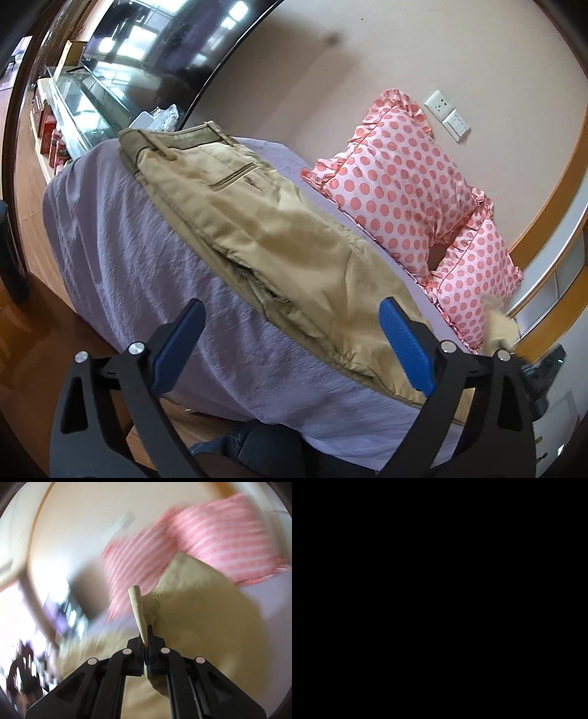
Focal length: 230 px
Compare the spot at pixel column 256, row 266 with the spot at pixel column 144, row 302: which one is closer to the camera? Answer: spot at pixel column 256, row 266
Quick sanity check: the purple bed seen at column 121, row 257 more than 10 inches out from the camera? Answer: nope
Which of the spot at pixel column 290, row 408 or the spot at pixel column 364, row 67 is the shorter distance from the camera? Answer: spot at pixel column 290, row 408
Check the photo: how much farther is the spot at pixel column 145, row 187 than the spot at pixel column 386, row 307, in inches? Just the number. Answer: 1.5
More than 10 inches between the camera and the spot at pixel column 368, row 170? Answer: yep
How distant is the spot at pixel column 364, row 67 from the purple bed seen at column 121, row 257, in inches? Just the number. Answer: 31.4
